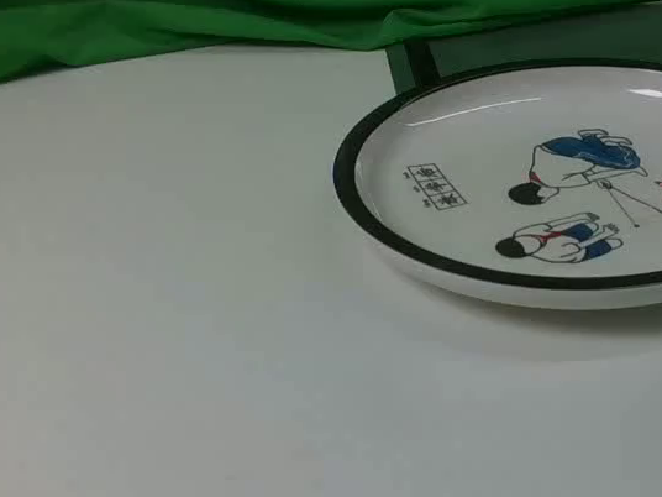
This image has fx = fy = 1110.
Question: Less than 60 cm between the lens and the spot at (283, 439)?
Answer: yes

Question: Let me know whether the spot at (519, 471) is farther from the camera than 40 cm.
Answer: no

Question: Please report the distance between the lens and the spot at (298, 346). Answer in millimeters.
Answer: 373 mm

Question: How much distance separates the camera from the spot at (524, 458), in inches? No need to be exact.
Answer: 12 in

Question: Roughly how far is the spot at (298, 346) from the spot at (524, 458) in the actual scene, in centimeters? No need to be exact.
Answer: 9 cm

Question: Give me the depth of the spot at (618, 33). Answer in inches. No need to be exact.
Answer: 22 in

